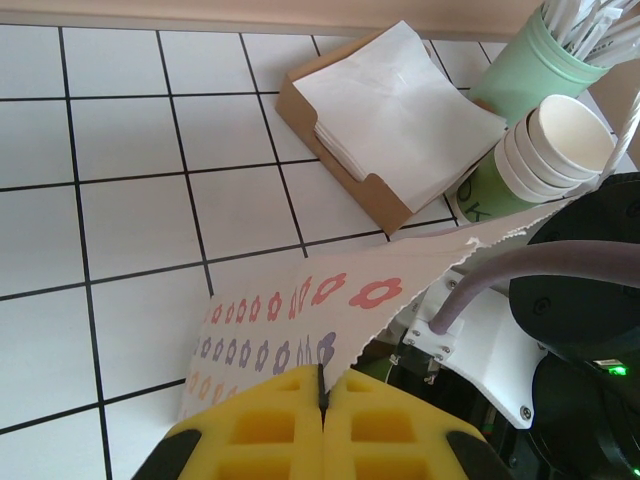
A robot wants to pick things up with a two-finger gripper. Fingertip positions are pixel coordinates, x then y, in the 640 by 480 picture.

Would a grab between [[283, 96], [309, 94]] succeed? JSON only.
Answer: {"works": true}

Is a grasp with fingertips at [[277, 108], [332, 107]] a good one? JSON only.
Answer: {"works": true}

